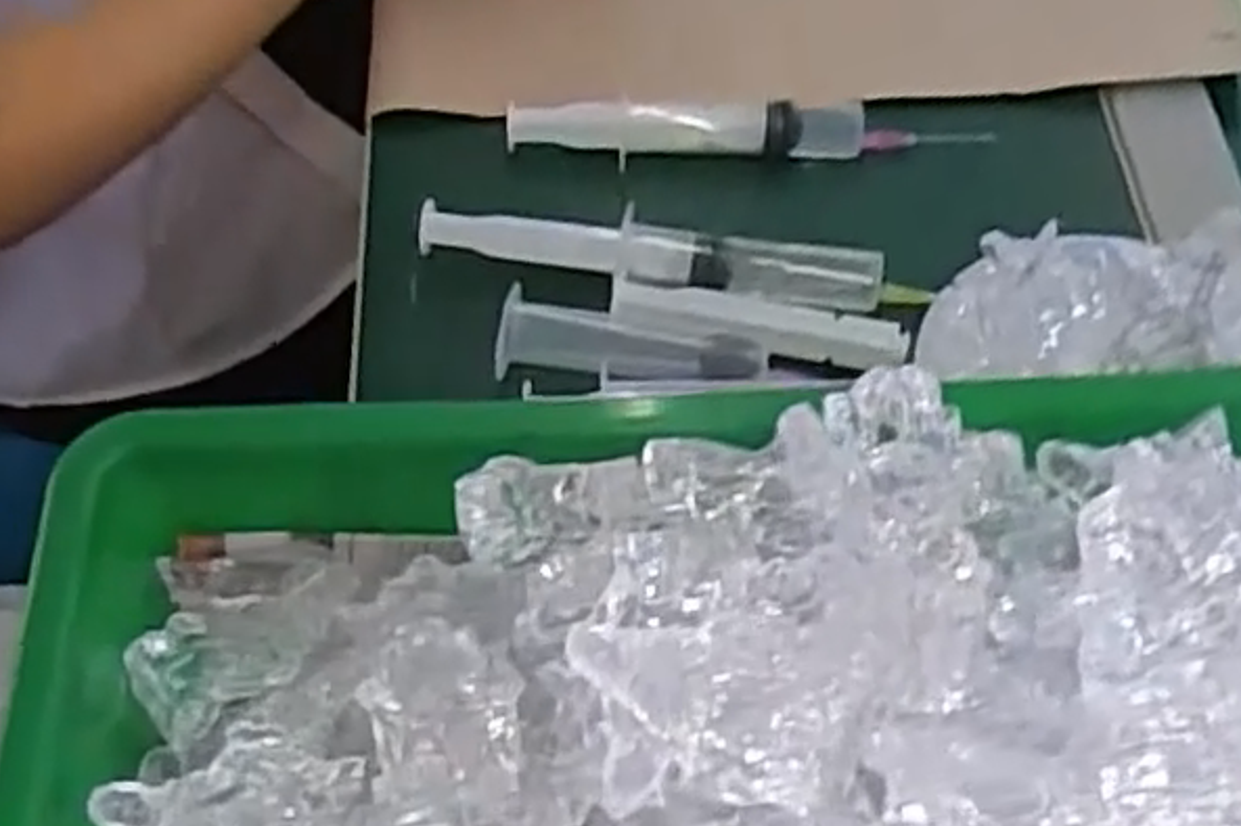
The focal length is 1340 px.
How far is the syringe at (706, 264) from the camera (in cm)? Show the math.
Opposite edges: (418, 225), (931, 293)
Physical span ≈ 19.0 cm
Span in pixels = √((931 − 418)² + (293 − 225)²) = 517 px
Distance from the camera = focal length × physical span ÷ span in pixels = 1340 × 19.0 ÷ 517 = 49.2 cm
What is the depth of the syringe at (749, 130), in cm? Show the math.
Opposite edges: (505, 139), (995, 133)
Physical span ≈ 19.2 cm
Span in pixels = √((995 − 505)² + (139 − 133)²) = 490 px
Distance from the camera = focal length × physical span ÷ span in pixels = 1340 × 19.2 ÷ 490 = 52.5 cm
